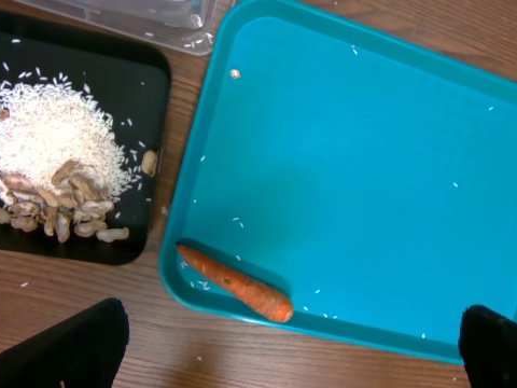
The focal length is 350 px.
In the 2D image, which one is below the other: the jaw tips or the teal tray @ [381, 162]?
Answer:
the jaw tips
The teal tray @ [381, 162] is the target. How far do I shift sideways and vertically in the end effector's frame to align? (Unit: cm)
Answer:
8.9 right, then 5.5 down
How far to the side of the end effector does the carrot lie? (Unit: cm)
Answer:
5.4 left
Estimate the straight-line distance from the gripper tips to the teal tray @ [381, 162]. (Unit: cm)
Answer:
28.5
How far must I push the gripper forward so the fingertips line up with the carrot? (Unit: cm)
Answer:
18.8
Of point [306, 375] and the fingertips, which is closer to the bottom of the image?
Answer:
point [306, 375]
